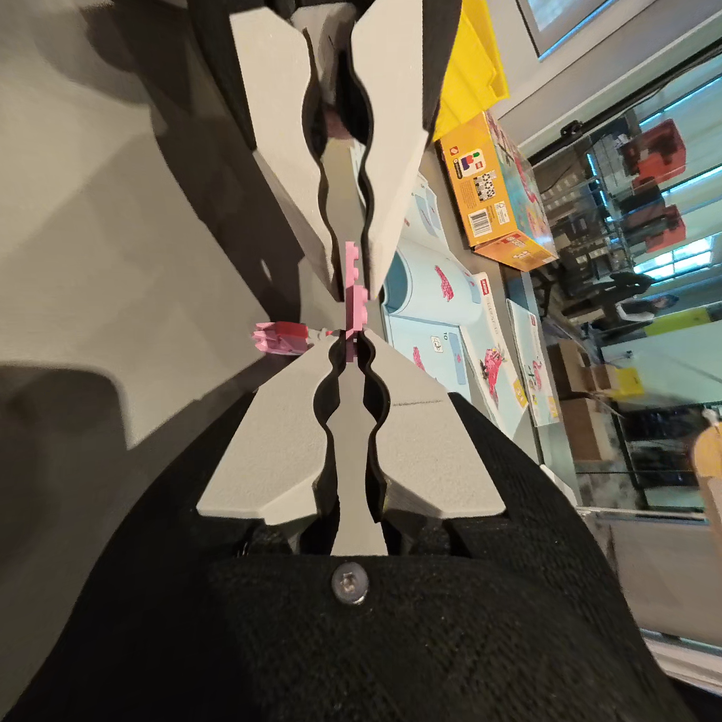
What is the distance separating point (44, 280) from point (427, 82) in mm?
156

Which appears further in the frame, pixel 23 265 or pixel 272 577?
pixel 23 265

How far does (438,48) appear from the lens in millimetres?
111

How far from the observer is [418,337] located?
0.948 ft

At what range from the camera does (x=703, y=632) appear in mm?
2746

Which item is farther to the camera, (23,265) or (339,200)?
(339,200)

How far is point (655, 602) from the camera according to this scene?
299.9 cm

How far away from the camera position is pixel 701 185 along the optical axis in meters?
4.114

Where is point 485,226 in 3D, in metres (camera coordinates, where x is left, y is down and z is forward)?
(-0.161, -0.172, 0.416)

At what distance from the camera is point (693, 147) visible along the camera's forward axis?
11.816 feet

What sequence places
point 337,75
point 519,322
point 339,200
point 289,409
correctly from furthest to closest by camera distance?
point 519,322 → point 339,200 → point 337,75 → point 289,409

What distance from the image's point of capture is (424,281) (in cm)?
25.8

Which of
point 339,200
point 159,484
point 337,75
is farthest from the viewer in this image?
point 339,200

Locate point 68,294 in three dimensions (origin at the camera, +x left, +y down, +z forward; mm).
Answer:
(112, -25, 120)

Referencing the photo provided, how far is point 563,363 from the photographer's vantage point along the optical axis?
9.136 ft

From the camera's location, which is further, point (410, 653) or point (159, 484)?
point (159, 484)

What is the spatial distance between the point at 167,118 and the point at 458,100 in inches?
12.61

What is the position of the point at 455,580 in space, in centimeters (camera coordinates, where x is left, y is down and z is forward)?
(-1.5, 3.5, 5.1)

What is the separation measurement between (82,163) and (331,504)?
0.172 metres

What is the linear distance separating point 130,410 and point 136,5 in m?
0.219

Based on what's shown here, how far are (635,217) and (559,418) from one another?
4.472 metres

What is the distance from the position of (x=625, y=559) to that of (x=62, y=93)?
4692 millimetres

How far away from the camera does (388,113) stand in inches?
4.55
